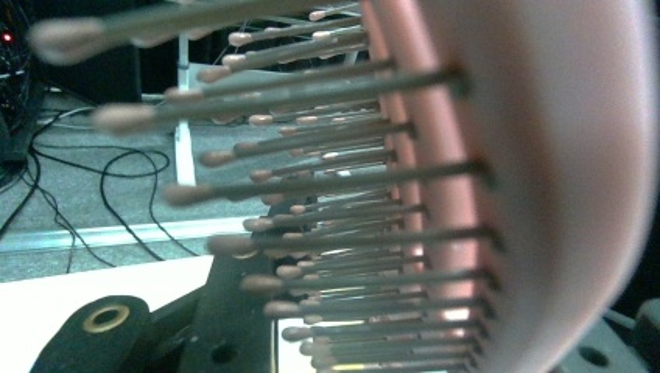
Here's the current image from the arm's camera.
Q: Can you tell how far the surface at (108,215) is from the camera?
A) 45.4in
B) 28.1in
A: A
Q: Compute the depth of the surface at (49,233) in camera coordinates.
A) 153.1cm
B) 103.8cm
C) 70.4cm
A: B
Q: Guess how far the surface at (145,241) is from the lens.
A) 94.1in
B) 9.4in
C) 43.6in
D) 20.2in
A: C
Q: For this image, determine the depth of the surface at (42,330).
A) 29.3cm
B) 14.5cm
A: A
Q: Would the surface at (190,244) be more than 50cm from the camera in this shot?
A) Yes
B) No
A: A
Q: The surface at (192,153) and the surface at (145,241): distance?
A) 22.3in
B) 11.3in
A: A
